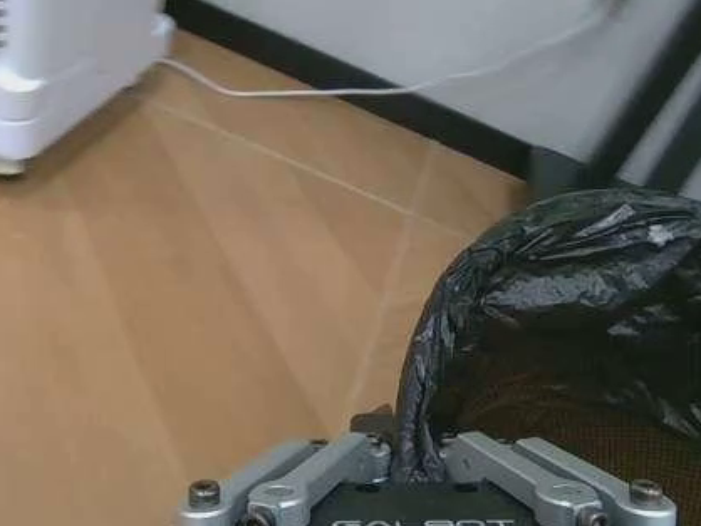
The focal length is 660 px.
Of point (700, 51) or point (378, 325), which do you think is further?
point (700, 51)

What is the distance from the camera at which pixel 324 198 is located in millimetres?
857

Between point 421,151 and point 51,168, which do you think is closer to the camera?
point 51,168

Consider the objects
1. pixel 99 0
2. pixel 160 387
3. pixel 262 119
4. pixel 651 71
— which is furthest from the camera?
pixel 262 119

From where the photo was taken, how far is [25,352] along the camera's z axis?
21.66 inches

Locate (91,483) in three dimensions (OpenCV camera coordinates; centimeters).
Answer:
(-19.1, 16.3, 48.7)

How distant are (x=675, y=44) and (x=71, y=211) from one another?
2.365 feet

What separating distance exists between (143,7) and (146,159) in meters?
0.172

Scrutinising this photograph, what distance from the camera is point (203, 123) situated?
2.930ft

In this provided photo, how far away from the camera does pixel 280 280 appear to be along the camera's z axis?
71.4 centimetres

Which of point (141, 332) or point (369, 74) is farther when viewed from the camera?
point (369, 74)

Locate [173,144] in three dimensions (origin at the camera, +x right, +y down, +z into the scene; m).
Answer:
(-0.221, -0.148, 0.836)

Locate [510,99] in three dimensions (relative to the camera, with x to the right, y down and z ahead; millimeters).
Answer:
(246, -250, 1008)

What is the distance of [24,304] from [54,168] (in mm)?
205

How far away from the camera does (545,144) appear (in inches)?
40.74

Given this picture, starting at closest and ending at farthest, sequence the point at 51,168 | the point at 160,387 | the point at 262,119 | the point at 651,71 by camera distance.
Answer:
1. the point at 160,387
2. the point at 51,168
3. the point at 651,71
4. the point at 262,119

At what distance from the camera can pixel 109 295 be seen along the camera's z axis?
2.049ft

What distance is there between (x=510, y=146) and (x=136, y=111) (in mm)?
562

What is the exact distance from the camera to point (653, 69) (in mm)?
818

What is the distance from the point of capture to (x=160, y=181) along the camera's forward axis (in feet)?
2.539

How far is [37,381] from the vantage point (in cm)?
53.4

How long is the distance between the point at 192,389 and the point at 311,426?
0.109 metres

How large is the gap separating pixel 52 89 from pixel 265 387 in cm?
34.6
